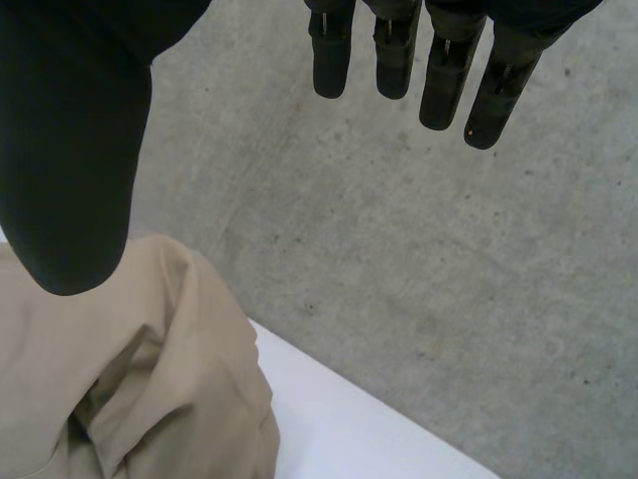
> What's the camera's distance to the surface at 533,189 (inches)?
I'd estimate 23.8 inches.
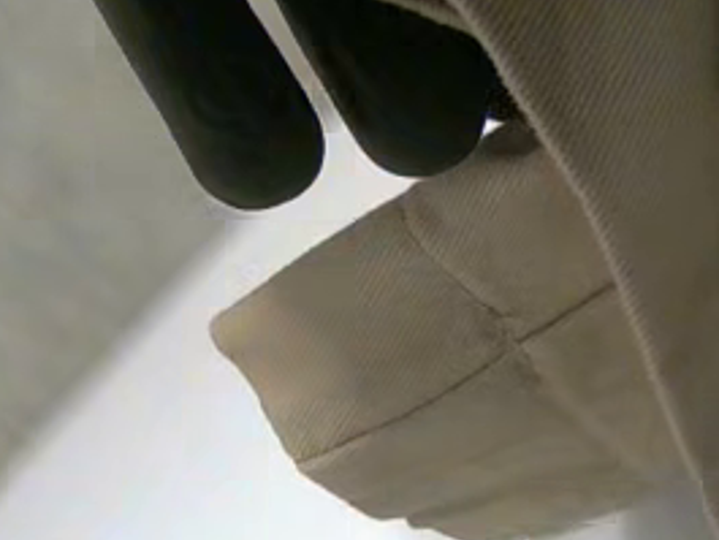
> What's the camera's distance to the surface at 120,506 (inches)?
I'd estimate 21.3 inches.
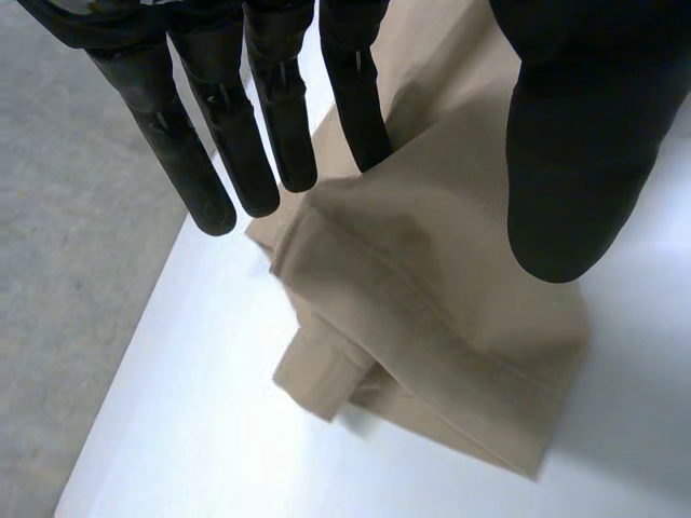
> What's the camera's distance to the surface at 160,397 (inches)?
I'd estimate 19.5 inches.
